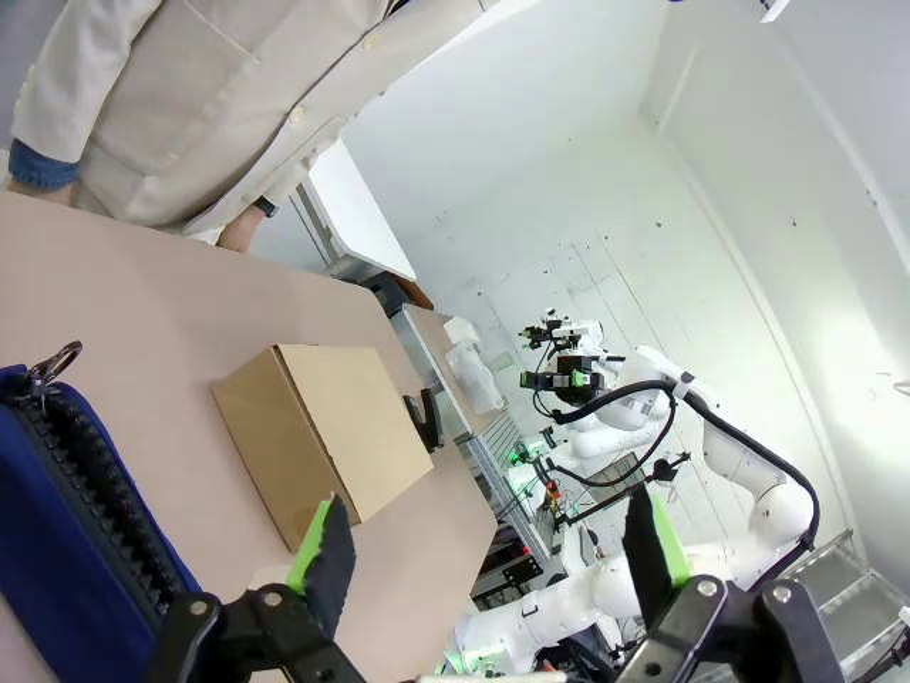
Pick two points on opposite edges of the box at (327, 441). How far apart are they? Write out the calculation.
Physical span: about 18.0 cm
Opposite edges: (279, 345), (366, 519)
Span in pixels = sqrt((366 - 279)^2 + (519 - 345)^2) = 195 px
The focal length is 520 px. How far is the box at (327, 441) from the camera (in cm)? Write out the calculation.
Depth = focal length * physical span / span in pixels = 520 * 18.0 / 195 = 48.0 cm
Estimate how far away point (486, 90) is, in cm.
218.8
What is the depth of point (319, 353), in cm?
53.9
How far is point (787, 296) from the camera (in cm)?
267.1
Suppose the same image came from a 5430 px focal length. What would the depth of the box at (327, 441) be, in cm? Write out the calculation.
Depth = focal length * physical span / span in pixels = 5430 * 18.0 / 195 = 501.2 cm
